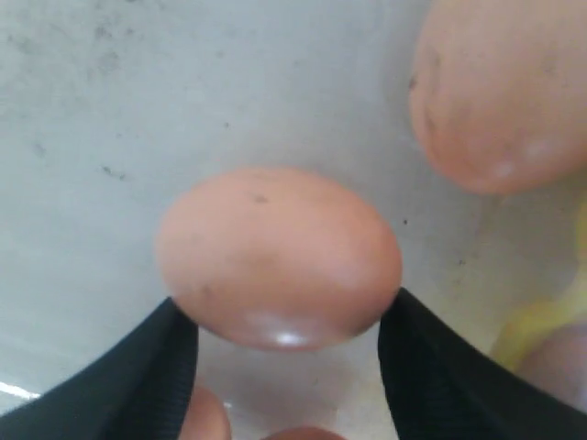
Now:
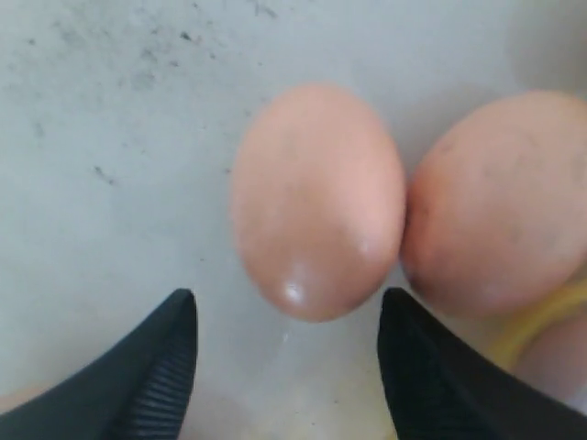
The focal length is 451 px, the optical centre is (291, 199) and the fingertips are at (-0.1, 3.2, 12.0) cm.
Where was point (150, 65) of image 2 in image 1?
[109, 43]
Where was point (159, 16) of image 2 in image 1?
out of view
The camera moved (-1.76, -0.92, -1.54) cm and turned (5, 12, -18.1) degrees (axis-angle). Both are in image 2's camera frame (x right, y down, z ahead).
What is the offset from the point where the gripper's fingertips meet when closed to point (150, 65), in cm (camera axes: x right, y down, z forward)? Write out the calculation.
Same point in image 1: (109, 43)
Lens distortion: small
With the camera's turn undone = (109, 43) rotated by (-5, -12, 18.1) degrees = (56, 5)
Shift in x = 56 - 150 = -94 px
Pixels from centre = 56 - 291 = -235 px
Depth = (focal length × move right - pixels from centre × move ahead) / shift = (451 × (-1.76) - (-235) × (-1.54)) / (-94) = (-793.76 - 361.9) / (-94) = -1155.66 / (-94) = 12.3 cm
Right of the camera = (x - centre x) × depth / focal length = (150 - 291) × 12.3 / 451 = -3.8 cm
Down from the camera = (y - centre y) × depth / focal length = (65 - 199) × 12.3 / 451 = -3.7 cm
Offset = (right, down, depth) - fingertips = (-3.8, -3.7, 12.3) - (-0.1, 3.2, 12.0) = (-3.7, -6.9, 0.3) cm
Between the fingers? no
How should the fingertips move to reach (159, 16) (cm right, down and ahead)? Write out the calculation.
Same point in image 1: out of view, so can't triangulate
Depth by eye ≈ 11.9 cm
Right of the camera = (x - centre x) × depth / focal length = (159 - 291) × 11.9 / 451 = -3.5 cm
Down from the camera = (y - centre y) × depth / focal length = (16 - 199) × 11.9 / 451 = -4.8 cm
Offset = (right, down, depth) - fingertips = (-3.5, -4.8, 11.9) - (-0.1, 3.2, 12.0) = (-3.4, -8.0, -0.1) cm
Between the fingers? no
